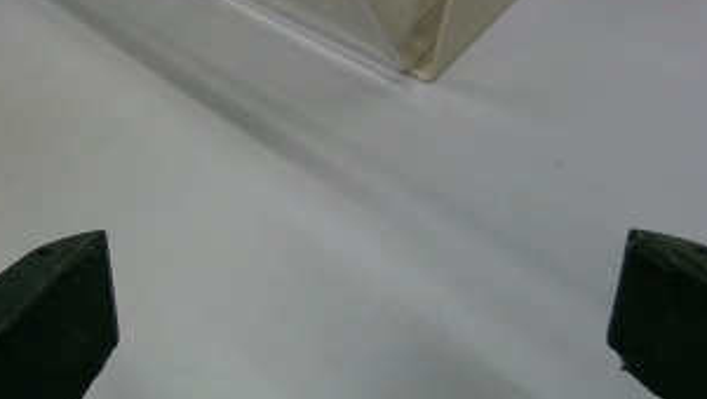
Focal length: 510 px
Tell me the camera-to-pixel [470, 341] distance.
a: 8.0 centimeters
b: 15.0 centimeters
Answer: b
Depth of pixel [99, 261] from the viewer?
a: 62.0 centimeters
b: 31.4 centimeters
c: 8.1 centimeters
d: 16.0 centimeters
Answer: c
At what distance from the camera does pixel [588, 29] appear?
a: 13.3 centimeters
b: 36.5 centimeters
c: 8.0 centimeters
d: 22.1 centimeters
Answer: d
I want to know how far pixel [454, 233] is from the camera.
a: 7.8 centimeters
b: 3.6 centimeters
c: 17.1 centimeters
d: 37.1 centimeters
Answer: c
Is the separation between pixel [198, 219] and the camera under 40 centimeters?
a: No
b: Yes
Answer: b
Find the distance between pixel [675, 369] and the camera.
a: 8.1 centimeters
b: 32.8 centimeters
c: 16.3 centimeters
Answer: a
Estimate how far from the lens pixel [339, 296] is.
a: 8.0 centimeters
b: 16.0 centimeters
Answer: b
